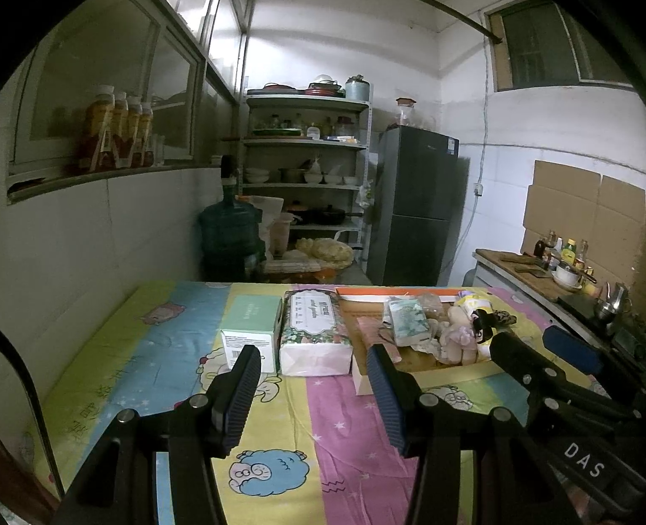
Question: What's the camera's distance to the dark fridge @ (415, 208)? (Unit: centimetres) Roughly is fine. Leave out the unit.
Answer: 198

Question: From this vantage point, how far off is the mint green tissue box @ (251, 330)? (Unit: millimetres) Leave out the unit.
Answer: 282

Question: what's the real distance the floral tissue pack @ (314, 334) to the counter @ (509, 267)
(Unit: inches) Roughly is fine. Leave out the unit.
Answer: 45

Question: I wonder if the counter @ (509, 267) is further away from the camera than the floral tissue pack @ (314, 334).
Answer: Yes

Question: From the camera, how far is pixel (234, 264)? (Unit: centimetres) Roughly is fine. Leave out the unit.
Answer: 106

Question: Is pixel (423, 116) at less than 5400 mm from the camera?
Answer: Yes

